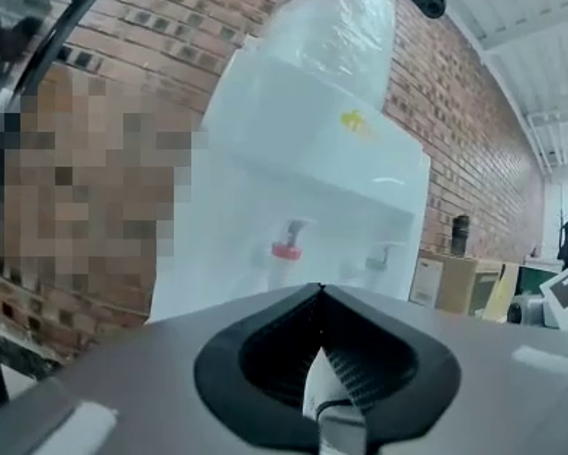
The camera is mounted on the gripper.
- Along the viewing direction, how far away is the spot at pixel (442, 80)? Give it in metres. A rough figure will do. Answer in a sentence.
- Seen from the camera, the spot at pixel (442, 80) lies at a depth of 0.84 metres.
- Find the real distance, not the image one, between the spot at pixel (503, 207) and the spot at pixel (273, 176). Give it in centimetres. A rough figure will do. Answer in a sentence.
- As the crow flies, the spot at pixel (503, 207) to the spot at pixel (273, 176) is 214 centimetres.
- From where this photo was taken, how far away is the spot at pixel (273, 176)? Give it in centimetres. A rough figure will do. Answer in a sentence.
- Seen from the camera, the spot at pixel (273, 176) lies at a depth of 18 centimetres.
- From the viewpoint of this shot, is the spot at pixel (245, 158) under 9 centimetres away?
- no
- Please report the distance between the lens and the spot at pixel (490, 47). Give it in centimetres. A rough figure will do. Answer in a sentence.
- The camera is separated from the spot at pixel (490, 47) by 105 centimetres.
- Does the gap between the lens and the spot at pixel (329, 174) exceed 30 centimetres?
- no
